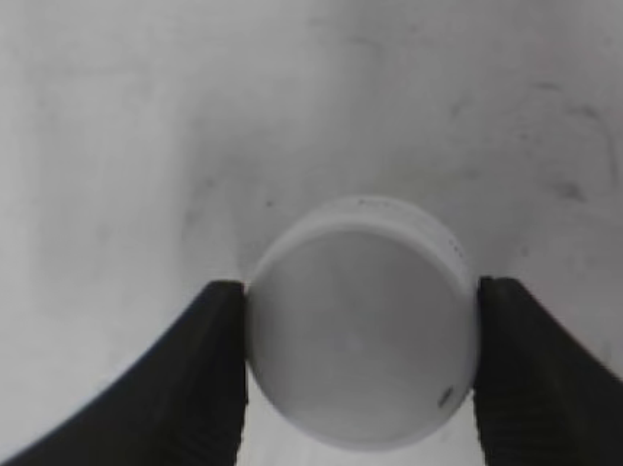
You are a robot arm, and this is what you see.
(1) The surface at (327, 401) vs the surface at (535, 381): is the first one nearer the camera?
Solution: No
(2) is the camera less than 300 millimetres away from the surface at (86, 336)
Solution: Yes
(3) distance the surface at (327, 401) and the surface at (86, 336)
No need to be exact.
Solution: Somewhere around 51 millimetres.
